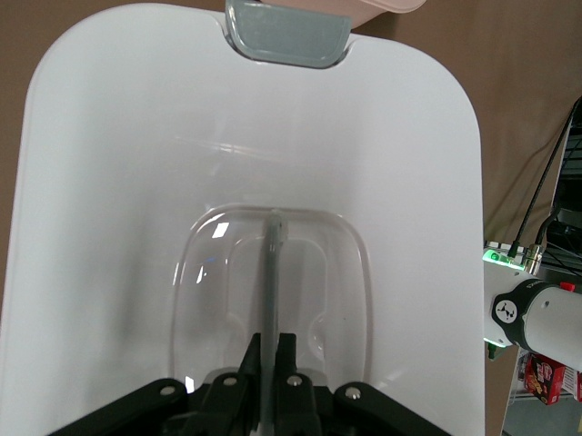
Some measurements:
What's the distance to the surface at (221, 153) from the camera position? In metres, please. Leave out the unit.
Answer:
0.18
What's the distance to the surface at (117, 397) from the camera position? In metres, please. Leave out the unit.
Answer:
0.16
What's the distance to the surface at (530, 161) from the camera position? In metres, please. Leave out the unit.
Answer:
0.72
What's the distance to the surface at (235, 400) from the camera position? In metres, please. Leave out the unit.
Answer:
0.11
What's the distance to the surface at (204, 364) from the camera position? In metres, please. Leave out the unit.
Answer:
0.18
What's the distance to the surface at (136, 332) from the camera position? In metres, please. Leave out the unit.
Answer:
0.17
